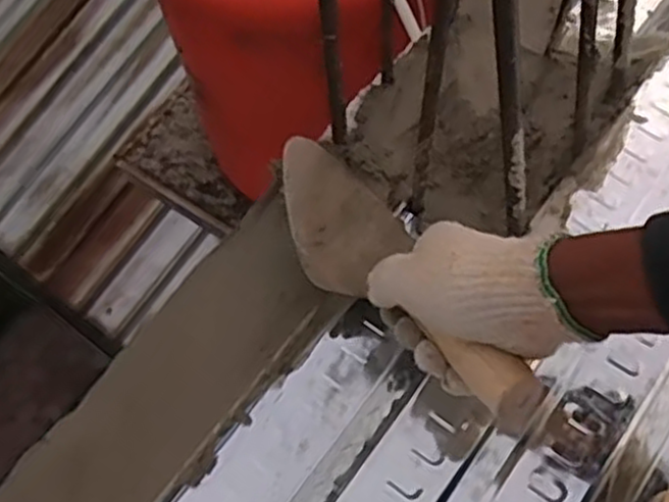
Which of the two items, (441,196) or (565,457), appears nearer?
(565,457)

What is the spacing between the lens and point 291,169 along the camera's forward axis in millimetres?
610

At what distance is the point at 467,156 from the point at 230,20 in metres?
1.344

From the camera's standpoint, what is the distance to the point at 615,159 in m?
0.589

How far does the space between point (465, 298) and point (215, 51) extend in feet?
5.332

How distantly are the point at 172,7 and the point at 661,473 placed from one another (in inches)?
62.83

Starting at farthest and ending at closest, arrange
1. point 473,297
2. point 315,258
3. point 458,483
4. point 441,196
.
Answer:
point 441,196
point 315,258
point 458,483
point 473,297

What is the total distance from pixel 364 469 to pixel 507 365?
0.431 feet

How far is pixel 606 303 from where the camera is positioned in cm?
38.7

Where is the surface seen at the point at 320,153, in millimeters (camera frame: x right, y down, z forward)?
(-11, -79, 631)

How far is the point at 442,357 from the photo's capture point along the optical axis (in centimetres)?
46.0

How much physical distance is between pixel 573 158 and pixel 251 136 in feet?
5.190

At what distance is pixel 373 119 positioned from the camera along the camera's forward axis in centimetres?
67.2

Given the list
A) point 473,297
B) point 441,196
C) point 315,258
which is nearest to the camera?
point 473,297

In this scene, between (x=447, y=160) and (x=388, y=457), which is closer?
(x=388, y=457)

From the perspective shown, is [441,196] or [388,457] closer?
[388,457]

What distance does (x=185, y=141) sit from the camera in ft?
8.489

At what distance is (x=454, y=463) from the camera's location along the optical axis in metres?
0.499

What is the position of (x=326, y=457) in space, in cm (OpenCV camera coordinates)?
(-0.5, 14.6, 54.6)

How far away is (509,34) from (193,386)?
0.350m

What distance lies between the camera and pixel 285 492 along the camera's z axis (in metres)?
0.539

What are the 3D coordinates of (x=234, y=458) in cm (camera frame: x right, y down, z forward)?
(-7.1, 14.7, 55.1)

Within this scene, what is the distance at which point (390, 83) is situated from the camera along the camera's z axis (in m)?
0.681
